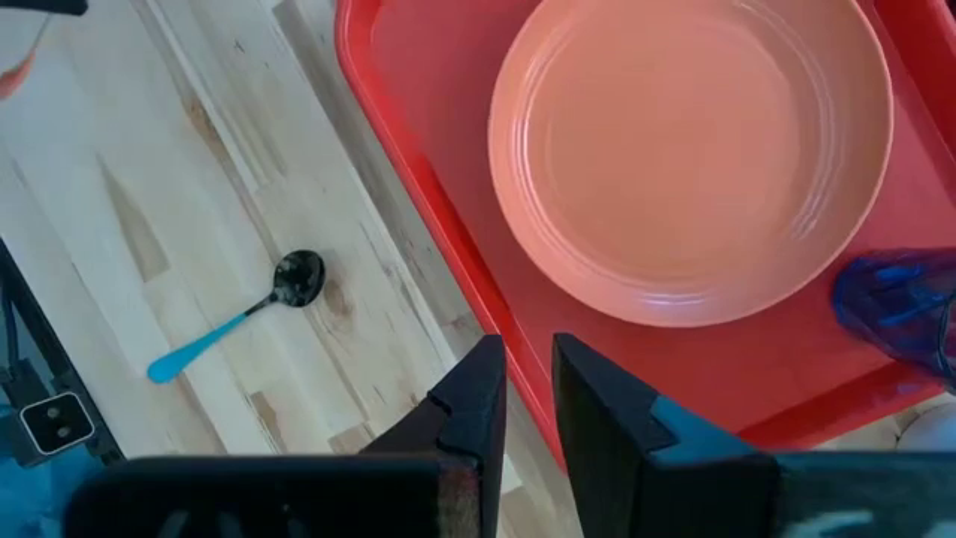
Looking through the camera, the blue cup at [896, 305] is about 0.275 m away.
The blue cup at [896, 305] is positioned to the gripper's right.
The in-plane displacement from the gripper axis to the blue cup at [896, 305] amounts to 0.223 m right and 0.060 m down.
